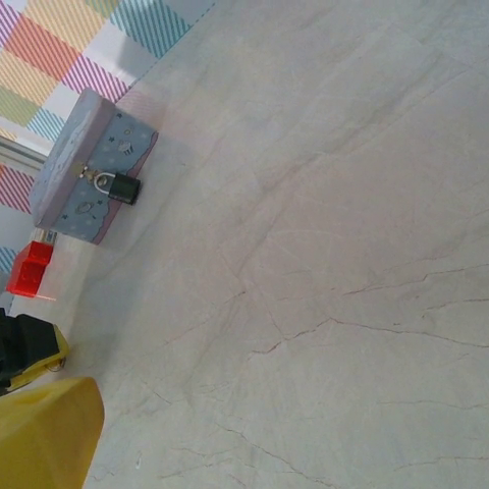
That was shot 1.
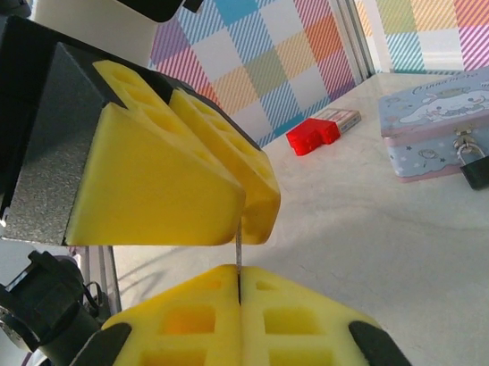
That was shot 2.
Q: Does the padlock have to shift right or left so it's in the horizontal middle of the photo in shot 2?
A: Left
